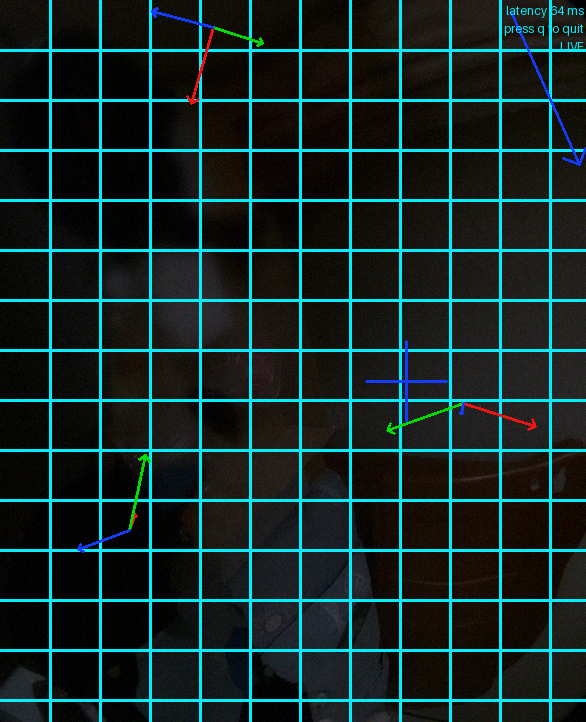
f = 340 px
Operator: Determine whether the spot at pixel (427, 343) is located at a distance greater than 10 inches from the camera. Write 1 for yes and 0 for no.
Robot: 1
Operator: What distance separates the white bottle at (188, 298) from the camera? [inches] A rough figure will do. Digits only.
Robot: 10
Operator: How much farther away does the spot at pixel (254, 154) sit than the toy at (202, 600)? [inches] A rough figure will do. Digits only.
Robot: 16
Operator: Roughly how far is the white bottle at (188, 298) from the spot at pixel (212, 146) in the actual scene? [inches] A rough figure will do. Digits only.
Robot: 9
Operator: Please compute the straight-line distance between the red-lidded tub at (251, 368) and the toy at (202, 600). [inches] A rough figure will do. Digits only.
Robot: 8
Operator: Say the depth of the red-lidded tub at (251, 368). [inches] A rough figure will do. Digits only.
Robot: 12
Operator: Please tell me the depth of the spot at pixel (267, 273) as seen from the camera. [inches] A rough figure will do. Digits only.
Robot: 13
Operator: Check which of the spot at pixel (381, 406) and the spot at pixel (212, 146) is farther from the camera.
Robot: spot at pixel (381, 406)
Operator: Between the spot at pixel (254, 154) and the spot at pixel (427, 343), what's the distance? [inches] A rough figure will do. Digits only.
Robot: 22
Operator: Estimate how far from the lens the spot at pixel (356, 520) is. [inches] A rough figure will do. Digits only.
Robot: 30
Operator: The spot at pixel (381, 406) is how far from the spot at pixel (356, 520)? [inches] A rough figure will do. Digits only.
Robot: 12
